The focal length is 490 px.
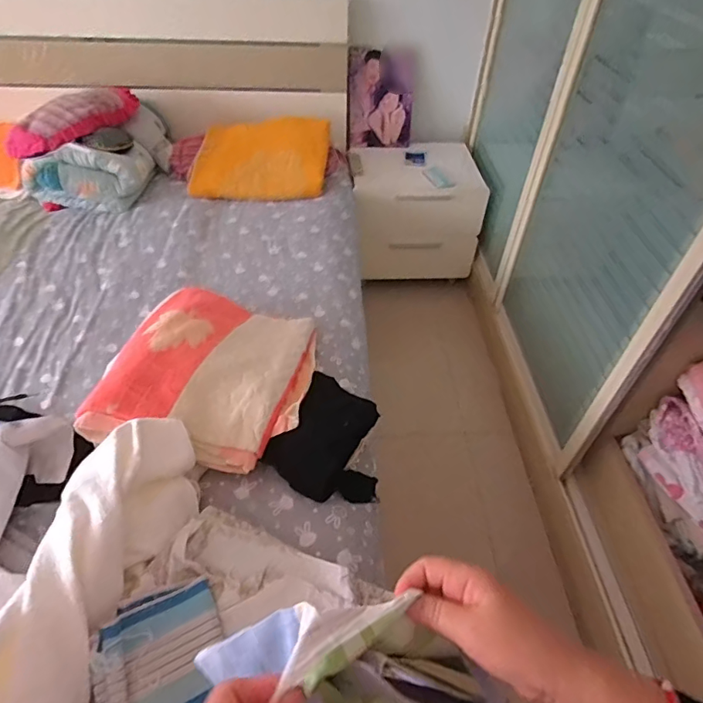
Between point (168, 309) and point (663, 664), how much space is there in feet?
4.501

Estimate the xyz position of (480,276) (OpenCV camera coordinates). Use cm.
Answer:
(55.8, -32.3, 210.8)

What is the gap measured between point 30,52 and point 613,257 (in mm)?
2427

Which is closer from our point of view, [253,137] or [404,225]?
[253,137]

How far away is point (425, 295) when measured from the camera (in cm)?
217.8

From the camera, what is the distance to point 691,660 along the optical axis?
101.9 cm

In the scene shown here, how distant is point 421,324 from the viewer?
2.079 metres

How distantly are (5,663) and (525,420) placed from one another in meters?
1.438

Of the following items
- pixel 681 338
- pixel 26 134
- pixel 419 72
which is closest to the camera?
pixel 681 338

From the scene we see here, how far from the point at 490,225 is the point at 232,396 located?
1471mm

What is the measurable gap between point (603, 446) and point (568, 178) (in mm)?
777

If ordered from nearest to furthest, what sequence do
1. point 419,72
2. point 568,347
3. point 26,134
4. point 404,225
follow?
point 568,347 → point 26,134 → point 404,225 → point 419,72

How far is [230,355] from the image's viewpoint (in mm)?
1025

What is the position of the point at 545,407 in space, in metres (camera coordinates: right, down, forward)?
(0.611, 0.177, 1.535)

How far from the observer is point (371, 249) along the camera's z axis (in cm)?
207.9

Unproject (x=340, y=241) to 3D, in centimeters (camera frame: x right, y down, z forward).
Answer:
(-3.7, -36.1, 159.5)

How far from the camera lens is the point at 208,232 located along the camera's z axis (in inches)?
63.60

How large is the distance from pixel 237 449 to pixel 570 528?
3.241 feet

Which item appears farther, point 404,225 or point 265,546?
point 404,225

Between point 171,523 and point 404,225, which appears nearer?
point 171,523

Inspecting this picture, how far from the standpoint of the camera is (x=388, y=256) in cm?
211.5

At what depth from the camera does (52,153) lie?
5.033 feet

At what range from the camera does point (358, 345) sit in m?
1.293
